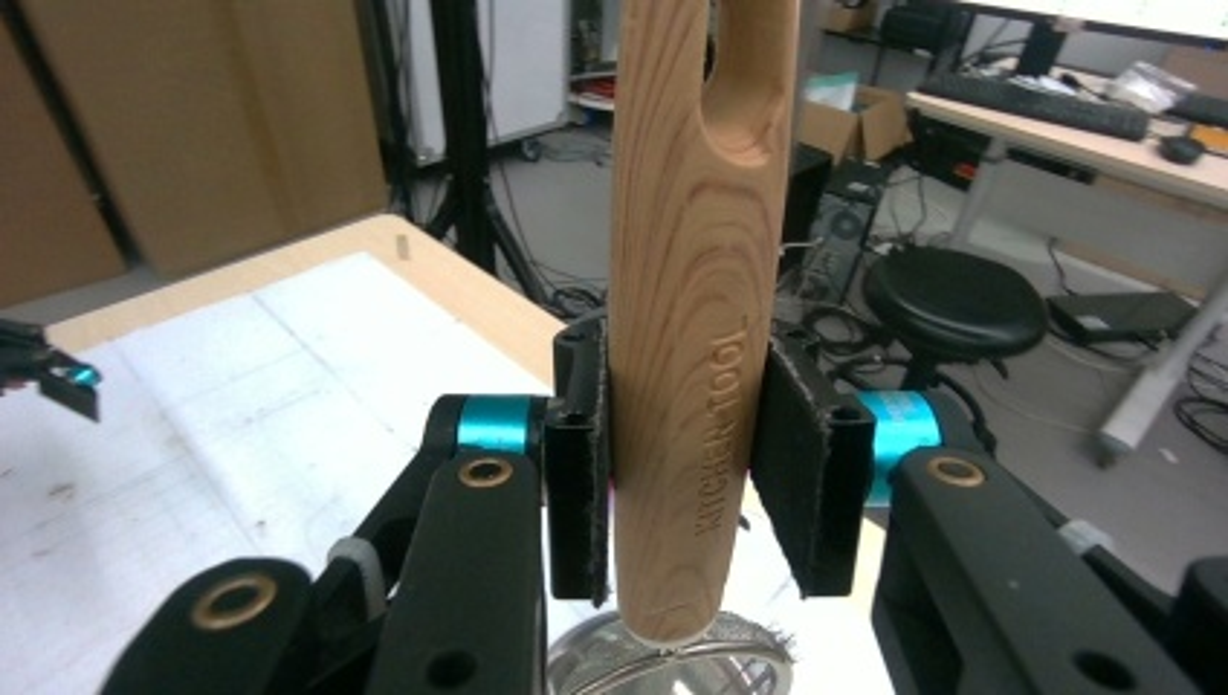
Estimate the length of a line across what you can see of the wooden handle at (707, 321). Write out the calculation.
Actual span ≈ 2.2 cm
Edges: (609, 315), (768, 325)
Span in the image = √((768 − 609)² + (325 − 315)²) = 159 px
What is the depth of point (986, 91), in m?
1.410
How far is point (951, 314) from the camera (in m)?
1.073
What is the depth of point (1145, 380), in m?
1.527
